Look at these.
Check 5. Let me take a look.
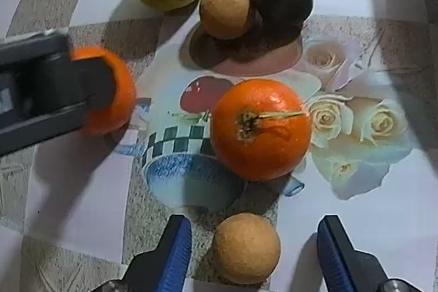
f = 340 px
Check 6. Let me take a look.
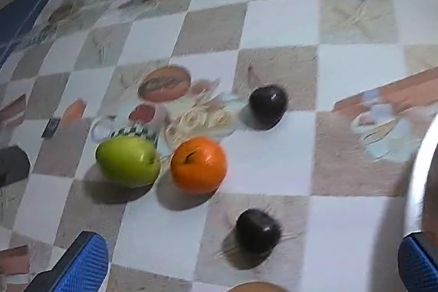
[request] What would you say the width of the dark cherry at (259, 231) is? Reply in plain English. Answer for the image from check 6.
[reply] Close to 27 millimetres.
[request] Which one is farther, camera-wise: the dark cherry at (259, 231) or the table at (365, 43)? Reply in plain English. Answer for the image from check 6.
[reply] That would be the table.
